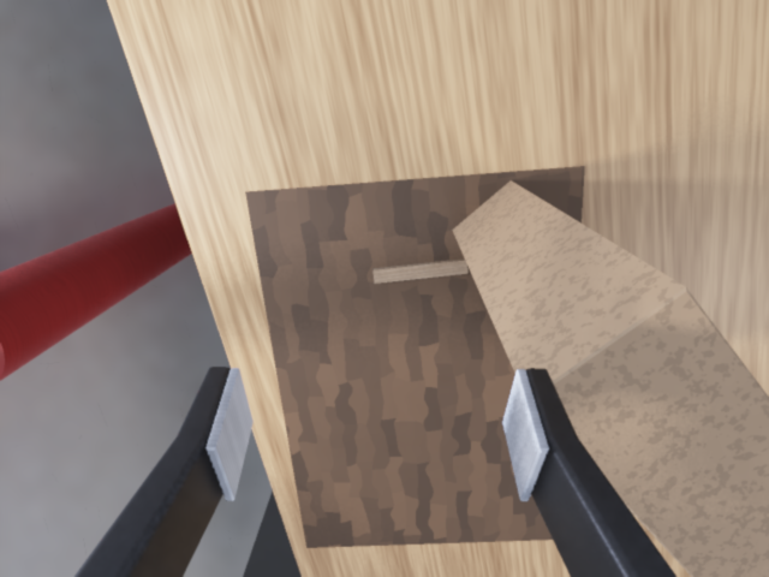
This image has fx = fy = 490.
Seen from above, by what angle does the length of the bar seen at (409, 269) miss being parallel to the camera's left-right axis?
7 degrees
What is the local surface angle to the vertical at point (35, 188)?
0 degrees
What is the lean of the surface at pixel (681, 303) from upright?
89 degrees
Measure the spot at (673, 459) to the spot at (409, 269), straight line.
26 cm
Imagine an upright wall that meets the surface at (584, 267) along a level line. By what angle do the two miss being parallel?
0 degrees
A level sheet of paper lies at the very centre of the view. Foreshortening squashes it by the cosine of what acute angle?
20 degrees
